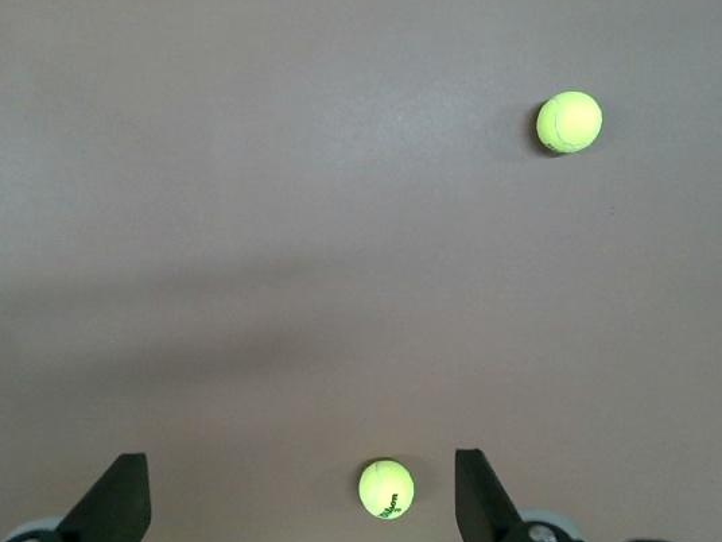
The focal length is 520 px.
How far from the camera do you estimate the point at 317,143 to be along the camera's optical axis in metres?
0.615

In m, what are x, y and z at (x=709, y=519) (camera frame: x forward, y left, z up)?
(0.733, -0.477, -0.341)

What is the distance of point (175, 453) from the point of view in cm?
67.1

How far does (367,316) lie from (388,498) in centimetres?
22.2

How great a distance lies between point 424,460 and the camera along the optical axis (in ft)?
2.275

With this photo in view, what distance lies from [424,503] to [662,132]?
1.826 feet

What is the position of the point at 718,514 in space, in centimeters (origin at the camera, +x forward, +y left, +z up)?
(73.2, -48.9, -33.3)

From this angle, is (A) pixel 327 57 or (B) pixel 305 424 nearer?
(A) pixel 327 57

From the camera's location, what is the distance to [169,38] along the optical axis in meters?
0.584

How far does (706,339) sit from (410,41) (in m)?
0.531

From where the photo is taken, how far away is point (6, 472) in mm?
662

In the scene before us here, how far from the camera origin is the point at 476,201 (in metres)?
0.638

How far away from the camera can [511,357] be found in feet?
2.217

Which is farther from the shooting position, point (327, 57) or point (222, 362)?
point (222, 362)

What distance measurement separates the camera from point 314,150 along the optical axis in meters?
0.616

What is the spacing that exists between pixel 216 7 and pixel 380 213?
30.2 cm

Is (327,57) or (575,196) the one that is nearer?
(327,57)
